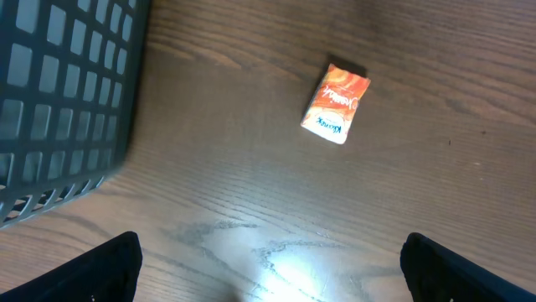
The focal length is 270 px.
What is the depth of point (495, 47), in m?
0.300
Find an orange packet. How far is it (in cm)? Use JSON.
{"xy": [343, 86], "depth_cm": 28.4}
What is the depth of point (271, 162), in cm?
32.8
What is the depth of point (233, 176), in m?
0.333
